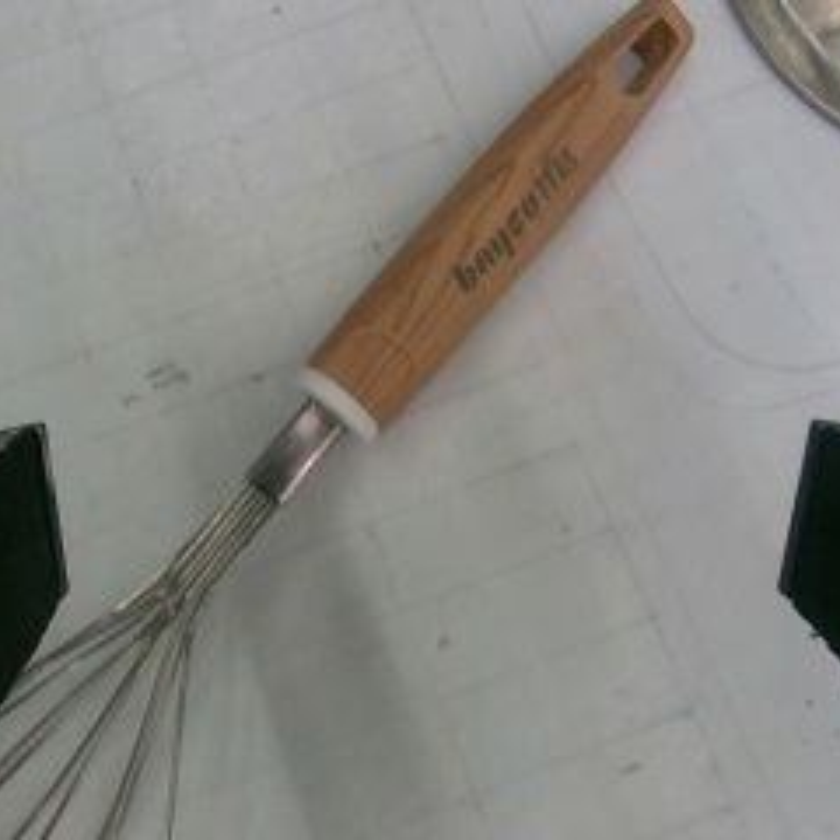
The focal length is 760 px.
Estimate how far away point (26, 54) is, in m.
0.186
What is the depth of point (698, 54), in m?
0.177
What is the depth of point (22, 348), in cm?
17.2
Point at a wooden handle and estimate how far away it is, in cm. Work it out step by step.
Location: (481, 236)
Endpoints: (466, 176), (543, 242)
Apparent size = √((543 - 466)² + (242 - 176)²) = 101 px
True size ≈ 2.1 cm
Distance = focal length × true size / apparent size = 760 × 2.1 / 101 = 15.8 cm
